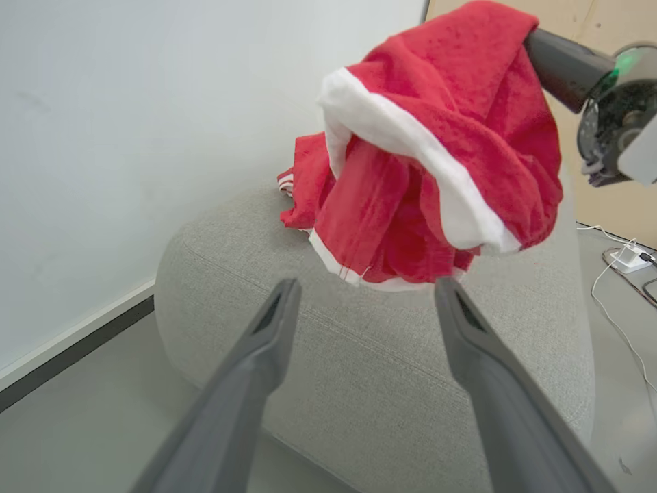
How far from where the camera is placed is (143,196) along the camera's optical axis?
0.637 metres

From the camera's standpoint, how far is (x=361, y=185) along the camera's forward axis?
0.187m

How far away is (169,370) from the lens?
0.642 meters

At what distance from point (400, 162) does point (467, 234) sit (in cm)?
5.1

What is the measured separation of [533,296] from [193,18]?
679 mm

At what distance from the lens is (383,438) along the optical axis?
1.082 ft

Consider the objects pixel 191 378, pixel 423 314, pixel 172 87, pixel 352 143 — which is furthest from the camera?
pixel 172 87

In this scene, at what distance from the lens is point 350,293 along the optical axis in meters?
0.365

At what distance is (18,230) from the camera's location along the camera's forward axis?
486mm

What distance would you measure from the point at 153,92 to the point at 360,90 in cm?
54.7

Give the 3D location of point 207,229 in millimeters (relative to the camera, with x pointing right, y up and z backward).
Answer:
(-154, 21, -445)

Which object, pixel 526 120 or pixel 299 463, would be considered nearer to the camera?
pixel 526 120

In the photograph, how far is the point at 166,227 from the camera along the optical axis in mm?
705

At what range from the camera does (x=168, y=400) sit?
590 mm

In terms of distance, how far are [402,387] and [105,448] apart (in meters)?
0.492

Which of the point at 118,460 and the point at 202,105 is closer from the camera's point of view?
the point at 118,460

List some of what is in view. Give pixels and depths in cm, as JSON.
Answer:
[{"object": "seat", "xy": [366, 370], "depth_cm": 32.9}]

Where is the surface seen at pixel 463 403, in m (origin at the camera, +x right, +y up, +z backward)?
(0.128, -0.149, -0.297)
